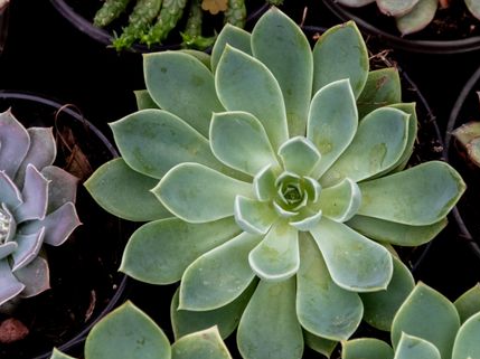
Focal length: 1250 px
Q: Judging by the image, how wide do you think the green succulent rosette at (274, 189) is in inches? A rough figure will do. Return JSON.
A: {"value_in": 5}
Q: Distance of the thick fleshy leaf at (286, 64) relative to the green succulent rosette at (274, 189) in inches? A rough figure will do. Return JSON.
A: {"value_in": 2}
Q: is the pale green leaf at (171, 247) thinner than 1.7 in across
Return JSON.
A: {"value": true}
